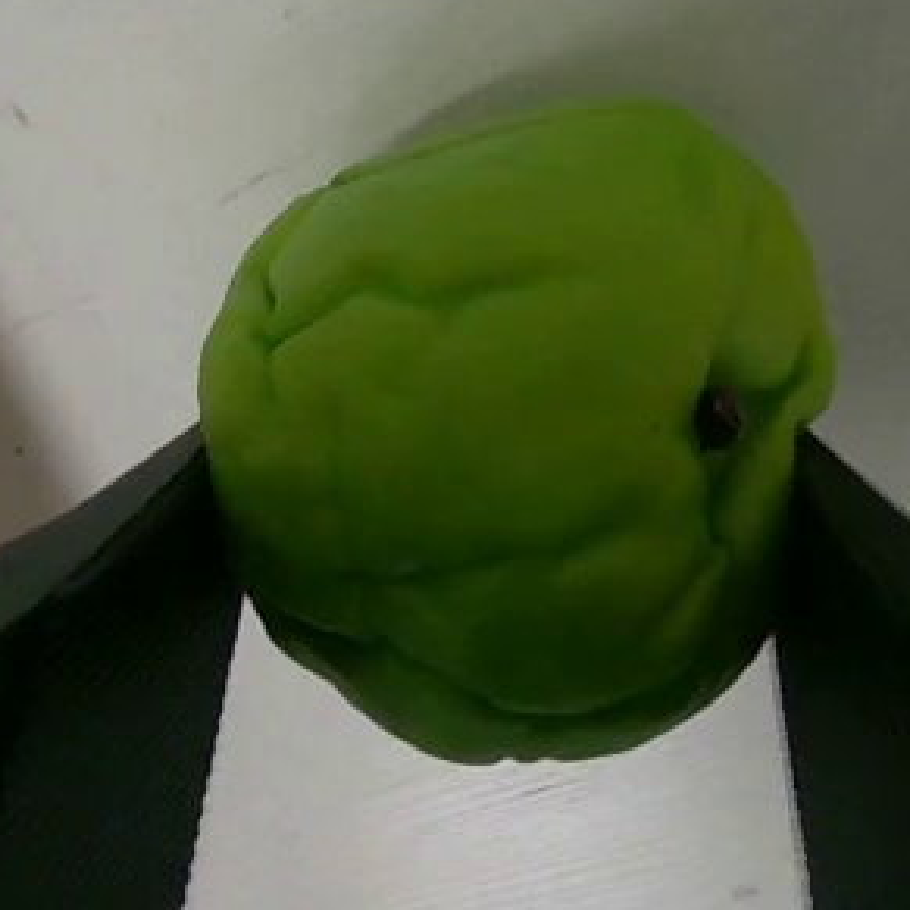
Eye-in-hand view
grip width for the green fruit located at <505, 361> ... 6.3 centimeters
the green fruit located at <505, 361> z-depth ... 10.9 centimeters
